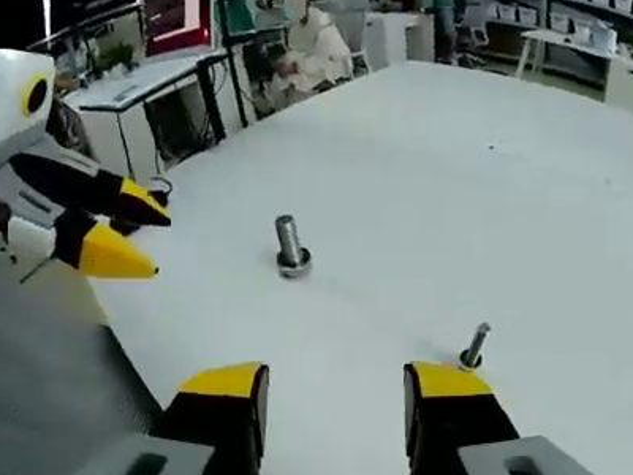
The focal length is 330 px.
- Identify the one closer to the camera: the spot at pixel (62, 322) or the spot at pixel (546, 10).
= spot at pixel (62, 322)
- Need the camera-distance difference: the spot at pixel (309, 241) minus the spot at pixel (60, 151). Report lengths in centimeters. Number only.
= 20.2
- In terms of depth, which comes first from the camera: the spot at pixel (472, 265) or the spot at pixel (502, 216)?
= spot at pixel (472, 265)
- distance the spot at pixel (502, 216) and the spot at pixel (60, 151)
Report lengths in centimeters. Number only.
= 47.0
